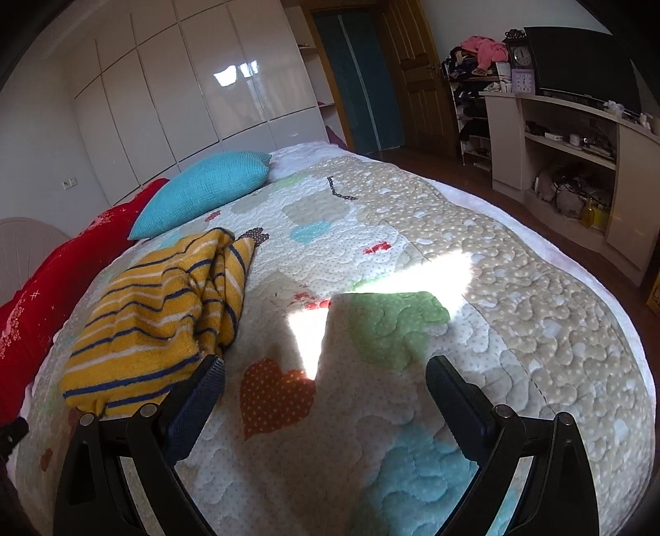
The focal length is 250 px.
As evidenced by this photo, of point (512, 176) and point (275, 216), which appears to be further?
point (512, 176)

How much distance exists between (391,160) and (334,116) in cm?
78.2

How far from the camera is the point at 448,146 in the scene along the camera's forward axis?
2009 millimetres

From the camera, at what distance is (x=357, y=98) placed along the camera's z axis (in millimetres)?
2419

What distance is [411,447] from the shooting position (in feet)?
0.333

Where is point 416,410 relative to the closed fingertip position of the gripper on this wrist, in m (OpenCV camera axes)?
(0.047, 0.030, -0.013)

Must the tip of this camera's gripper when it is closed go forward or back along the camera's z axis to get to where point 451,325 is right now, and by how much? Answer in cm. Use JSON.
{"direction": "forward", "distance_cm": 2.1}

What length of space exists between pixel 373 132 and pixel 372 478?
3.331 meters

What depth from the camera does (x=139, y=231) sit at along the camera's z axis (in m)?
0.538

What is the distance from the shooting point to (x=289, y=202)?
40.7cm

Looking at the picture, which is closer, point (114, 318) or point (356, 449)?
point (356, 449)

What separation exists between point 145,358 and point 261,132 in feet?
6.876

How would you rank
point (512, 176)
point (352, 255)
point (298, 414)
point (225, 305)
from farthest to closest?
point (512, 176) > point (352, 255) > point (225, 305) > point (298, 414)

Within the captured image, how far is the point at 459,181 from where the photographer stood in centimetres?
161.0

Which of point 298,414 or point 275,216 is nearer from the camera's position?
point 298,414

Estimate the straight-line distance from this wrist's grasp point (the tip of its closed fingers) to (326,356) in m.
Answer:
0.036

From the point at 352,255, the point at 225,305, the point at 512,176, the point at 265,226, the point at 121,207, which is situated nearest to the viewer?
the point at 225,305

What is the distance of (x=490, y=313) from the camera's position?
0.477 feet

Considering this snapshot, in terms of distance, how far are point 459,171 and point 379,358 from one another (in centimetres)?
218.3

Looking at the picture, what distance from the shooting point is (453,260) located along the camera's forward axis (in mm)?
196

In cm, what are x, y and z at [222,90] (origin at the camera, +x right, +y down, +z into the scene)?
(-81.9, -153.4, 144.7)

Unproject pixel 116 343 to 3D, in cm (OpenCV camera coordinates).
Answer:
(-15.4, 4.4, 13.6)

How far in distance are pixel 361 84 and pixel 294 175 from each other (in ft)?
9.274

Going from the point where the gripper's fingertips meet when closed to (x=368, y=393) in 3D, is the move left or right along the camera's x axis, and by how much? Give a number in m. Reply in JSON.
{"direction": "right", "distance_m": 0.023}

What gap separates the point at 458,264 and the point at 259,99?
2.099 m

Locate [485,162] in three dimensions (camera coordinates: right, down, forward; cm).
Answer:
(129.2, -98.7, 158.0)

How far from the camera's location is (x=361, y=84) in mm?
2310
